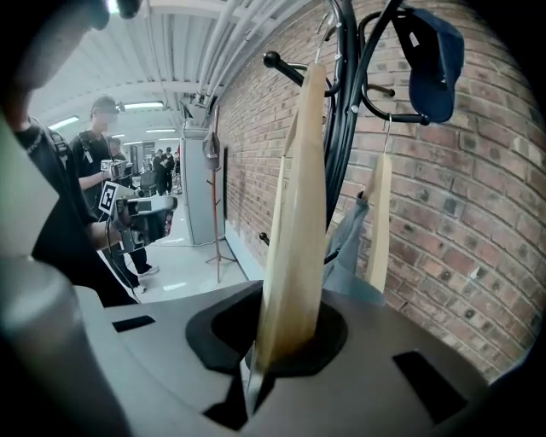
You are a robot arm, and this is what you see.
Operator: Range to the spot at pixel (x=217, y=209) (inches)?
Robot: 72.1 inches
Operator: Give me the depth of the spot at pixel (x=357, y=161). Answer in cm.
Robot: 38.1 centimetres
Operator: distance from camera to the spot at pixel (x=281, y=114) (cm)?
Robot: 65.2 centimetres
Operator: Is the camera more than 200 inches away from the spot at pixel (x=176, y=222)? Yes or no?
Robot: no
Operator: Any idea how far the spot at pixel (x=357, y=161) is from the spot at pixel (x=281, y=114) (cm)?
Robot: 55.4 centimetres
